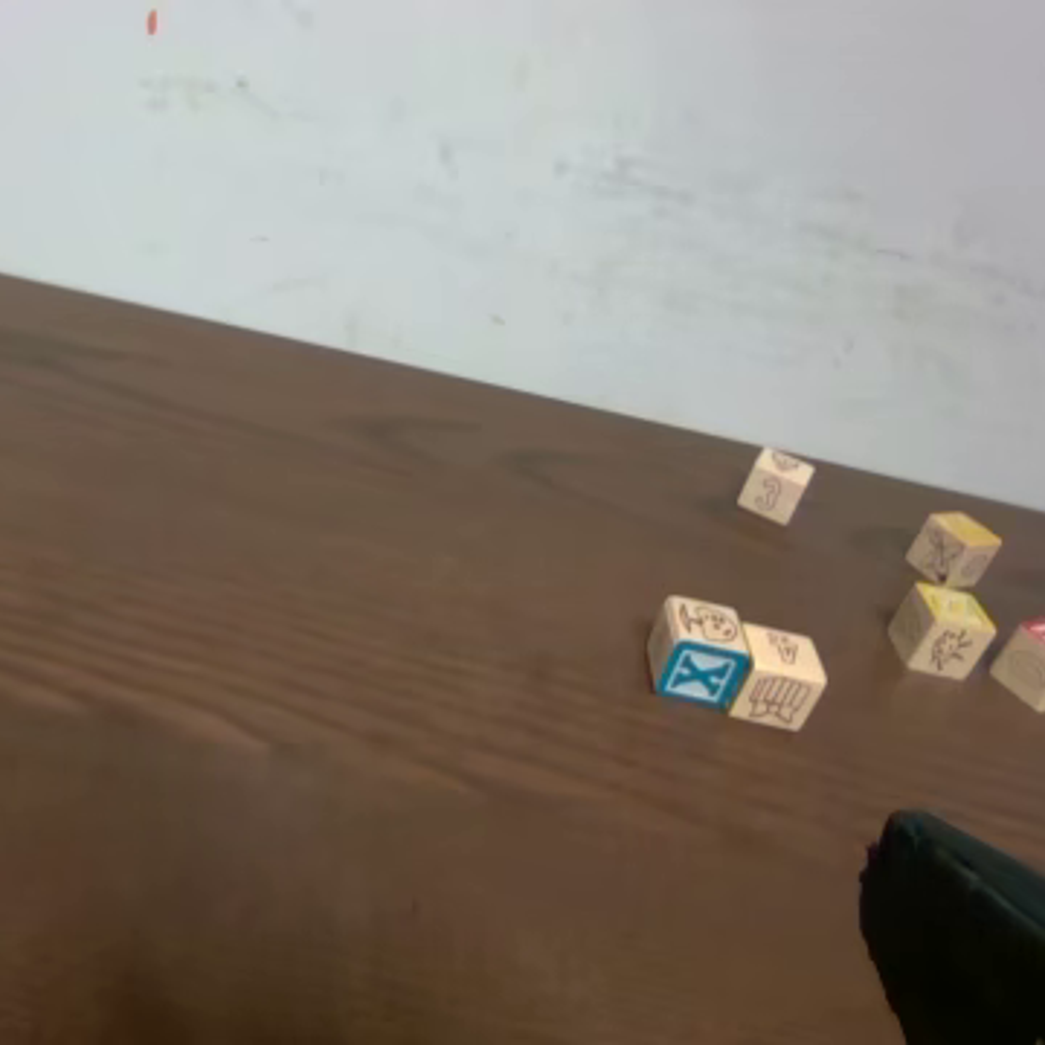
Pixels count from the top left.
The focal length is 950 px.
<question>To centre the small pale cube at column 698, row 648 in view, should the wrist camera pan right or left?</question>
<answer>Right</answer>
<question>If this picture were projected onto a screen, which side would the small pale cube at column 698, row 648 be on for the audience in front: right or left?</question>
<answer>Right</answer>
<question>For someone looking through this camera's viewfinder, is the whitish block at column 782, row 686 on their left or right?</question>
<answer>Right</answer>
